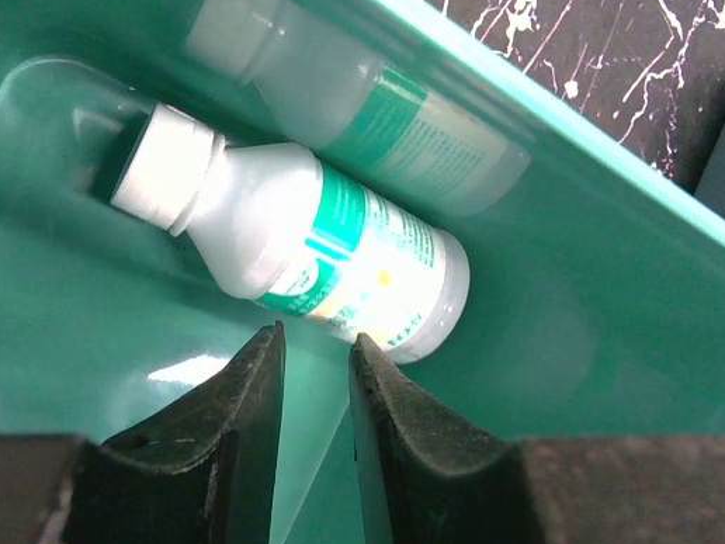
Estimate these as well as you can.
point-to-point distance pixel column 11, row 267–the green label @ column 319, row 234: 91 mm.
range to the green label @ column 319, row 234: 139 mm.
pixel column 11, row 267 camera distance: 150 mm.
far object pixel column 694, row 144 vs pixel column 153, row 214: Pixel column 694, row 144.
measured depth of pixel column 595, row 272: 119 mm.
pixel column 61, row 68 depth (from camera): 144 mm.
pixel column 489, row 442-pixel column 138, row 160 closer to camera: Pixel column 489, row 442.
